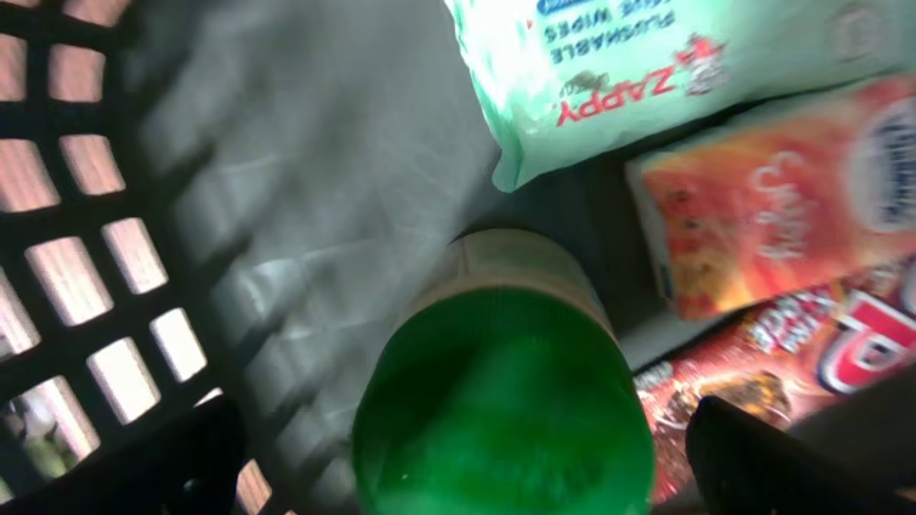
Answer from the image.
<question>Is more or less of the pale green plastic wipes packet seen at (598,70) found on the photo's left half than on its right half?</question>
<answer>Less.</answer>
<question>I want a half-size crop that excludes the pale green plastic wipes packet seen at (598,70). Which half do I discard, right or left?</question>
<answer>Right.</answer>
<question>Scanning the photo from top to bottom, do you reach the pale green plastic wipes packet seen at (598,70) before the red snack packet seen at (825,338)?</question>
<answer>Yes.</answer>
